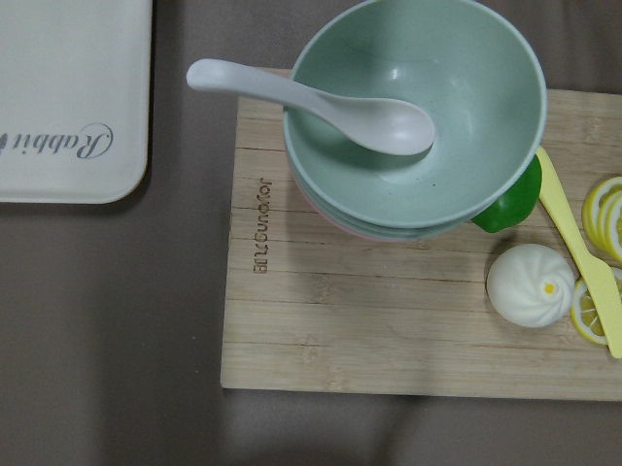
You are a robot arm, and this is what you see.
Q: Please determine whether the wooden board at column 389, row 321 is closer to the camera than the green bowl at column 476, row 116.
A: no
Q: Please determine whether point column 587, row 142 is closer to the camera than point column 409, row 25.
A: no
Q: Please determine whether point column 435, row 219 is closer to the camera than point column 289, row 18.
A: yes
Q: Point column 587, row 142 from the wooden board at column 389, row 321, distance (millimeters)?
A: 213 millimeters
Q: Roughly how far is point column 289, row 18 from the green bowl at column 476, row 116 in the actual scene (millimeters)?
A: 174 millimeters
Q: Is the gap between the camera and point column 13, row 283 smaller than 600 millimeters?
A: yes
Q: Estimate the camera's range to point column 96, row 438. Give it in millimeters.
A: 328 millimeters
